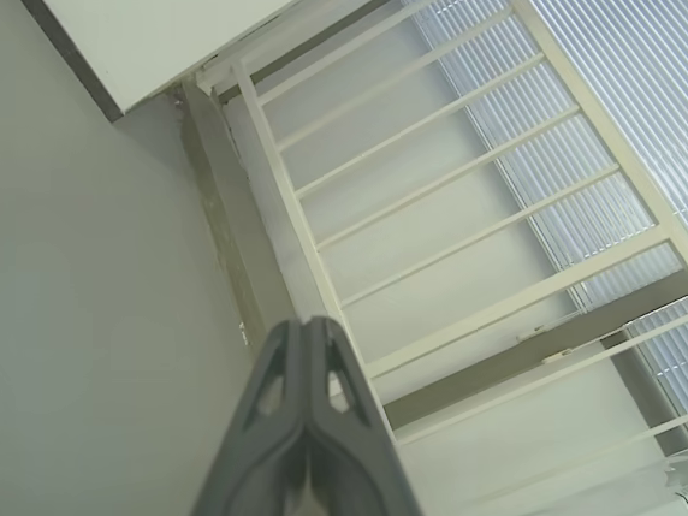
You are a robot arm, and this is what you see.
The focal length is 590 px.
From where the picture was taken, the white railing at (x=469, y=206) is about 1.33 m away.
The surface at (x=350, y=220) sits 1.43 m from the camera.
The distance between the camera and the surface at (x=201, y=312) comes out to 1.29 m.
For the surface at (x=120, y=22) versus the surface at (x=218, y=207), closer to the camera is the surface at (x=120, y=22).
